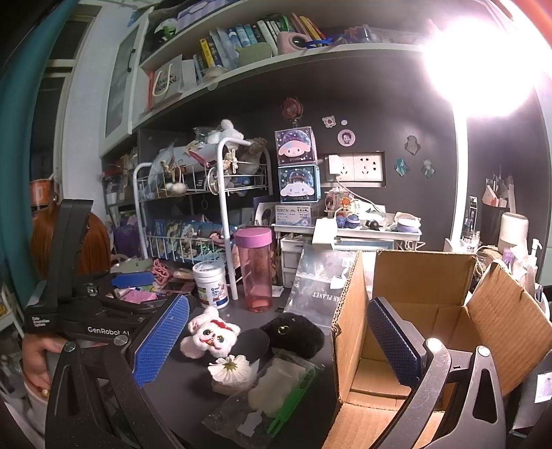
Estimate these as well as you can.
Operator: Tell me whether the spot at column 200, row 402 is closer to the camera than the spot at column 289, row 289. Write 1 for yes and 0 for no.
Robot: 1
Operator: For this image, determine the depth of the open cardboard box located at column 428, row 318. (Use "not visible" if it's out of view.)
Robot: around 20.3 cm
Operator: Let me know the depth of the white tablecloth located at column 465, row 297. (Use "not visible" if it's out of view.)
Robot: not visible
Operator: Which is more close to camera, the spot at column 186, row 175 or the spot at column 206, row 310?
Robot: the spot at column 206, row 310
